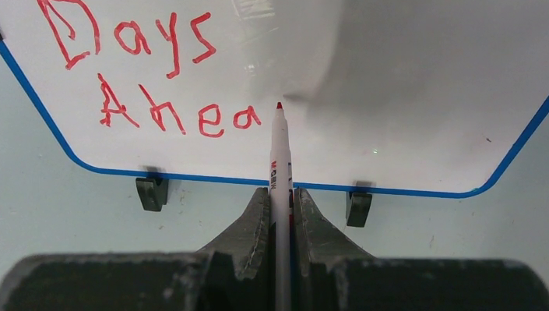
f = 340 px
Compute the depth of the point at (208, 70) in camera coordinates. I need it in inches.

approximately 6.9 in

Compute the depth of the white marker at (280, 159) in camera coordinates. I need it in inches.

approximately 5.7 in

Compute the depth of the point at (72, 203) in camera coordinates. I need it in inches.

approximately 10.6 in

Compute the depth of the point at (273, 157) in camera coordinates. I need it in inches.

approximately 5.8 in

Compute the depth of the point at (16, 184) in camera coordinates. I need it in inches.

approximately 10.8 in

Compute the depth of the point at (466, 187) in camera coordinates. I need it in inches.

approximately 8.8 in

